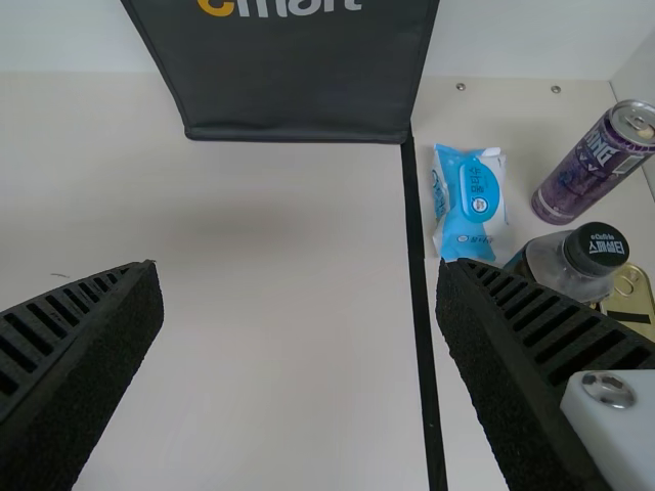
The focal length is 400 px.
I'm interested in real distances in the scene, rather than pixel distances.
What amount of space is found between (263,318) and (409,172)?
26.3cm

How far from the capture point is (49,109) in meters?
0.562

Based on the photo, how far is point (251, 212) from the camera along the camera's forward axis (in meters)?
0.496

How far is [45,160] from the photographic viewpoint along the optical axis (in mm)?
526

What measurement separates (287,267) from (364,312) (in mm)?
103

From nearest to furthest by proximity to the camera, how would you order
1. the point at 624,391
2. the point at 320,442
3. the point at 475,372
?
the point at 624,391 → the point at 475,372 → the point at 320,442

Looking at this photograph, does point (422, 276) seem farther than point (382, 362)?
Yes

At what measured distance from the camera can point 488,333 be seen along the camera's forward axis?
0.265 feet

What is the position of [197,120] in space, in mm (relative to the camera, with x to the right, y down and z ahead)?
(-169, -161, 515)

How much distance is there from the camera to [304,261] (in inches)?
18.49

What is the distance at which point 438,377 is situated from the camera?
0.417 metres

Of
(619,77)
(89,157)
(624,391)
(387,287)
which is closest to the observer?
(624,391)

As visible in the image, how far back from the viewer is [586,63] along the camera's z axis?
1.903 feet

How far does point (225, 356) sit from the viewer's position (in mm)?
423

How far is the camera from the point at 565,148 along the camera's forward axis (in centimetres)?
54.5

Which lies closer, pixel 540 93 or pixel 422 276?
pixel 422 276

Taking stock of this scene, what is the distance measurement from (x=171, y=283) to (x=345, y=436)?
0.822ft

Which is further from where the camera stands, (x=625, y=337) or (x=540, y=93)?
(x=540, y=93)

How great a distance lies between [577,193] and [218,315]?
411mm

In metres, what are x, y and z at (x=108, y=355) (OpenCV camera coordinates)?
(-0.046, 0.023, 0.084)

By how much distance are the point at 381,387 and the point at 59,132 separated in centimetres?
53.6

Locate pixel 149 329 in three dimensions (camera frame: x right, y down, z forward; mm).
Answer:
(-47, 22, 105)

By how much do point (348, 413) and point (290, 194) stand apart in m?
0.264
